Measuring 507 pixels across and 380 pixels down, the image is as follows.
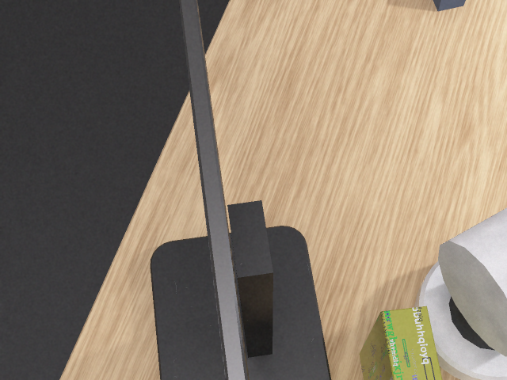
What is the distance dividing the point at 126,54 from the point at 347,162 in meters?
0.968

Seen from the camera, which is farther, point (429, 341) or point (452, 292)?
point (452, 292)

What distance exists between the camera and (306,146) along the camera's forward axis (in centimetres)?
87.8

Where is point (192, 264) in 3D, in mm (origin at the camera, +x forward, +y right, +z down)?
(813, -65, 80)

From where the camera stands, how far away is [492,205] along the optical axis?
844mm

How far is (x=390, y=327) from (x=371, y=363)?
0.101 metres

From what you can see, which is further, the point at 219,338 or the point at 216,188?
the point at 219,338

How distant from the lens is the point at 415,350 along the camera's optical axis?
0.613 metres

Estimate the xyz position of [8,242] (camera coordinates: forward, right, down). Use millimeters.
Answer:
(1533, -493, 106)

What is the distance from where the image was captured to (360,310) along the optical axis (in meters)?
0.799

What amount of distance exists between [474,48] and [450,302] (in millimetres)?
339

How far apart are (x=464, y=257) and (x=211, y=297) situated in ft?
0.954

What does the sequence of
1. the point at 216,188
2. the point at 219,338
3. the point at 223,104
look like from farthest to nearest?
1. the point at 223,104
2. the point at 219,338
3. the point at 216,188

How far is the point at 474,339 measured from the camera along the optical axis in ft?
2.413

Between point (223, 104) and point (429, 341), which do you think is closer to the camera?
point (429, 341)

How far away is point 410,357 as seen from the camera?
2.003 feet

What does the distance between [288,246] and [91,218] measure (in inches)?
32.25

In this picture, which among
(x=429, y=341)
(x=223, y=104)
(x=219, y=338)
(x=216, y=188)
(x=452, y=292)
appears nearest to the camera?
(x=216, y=188)

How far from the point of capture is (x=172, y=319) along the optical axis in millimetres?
789

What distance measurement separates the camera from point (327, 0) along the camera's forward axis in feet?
3.155

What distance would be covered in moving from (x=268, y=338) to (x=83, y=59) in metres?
1.159

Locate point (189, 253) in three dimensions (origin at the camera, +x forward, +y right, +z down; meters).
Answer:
(0.818, -0.068, 0.068)

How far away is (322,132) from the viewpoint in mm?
885
